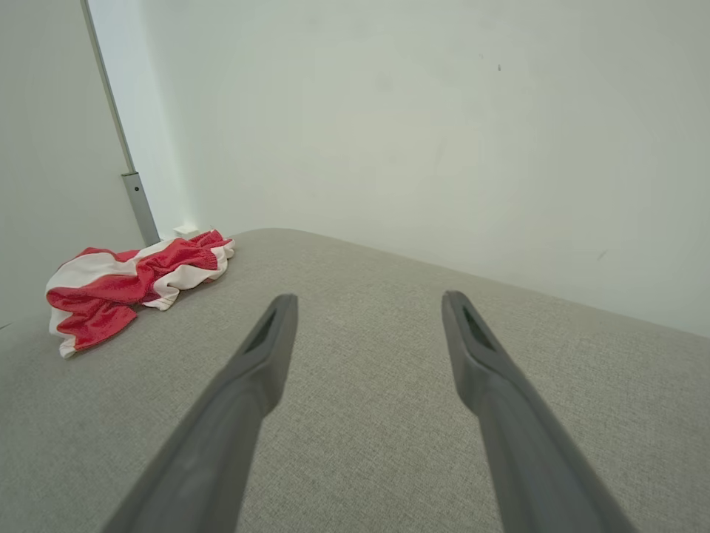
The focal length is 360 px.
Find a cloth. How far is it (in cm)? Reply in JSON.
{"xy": [105, 282], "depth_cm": 36.7}
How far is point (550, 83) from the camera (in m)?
0.480
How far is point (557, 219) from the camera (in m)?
0.541
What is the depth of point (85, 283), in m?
0.362
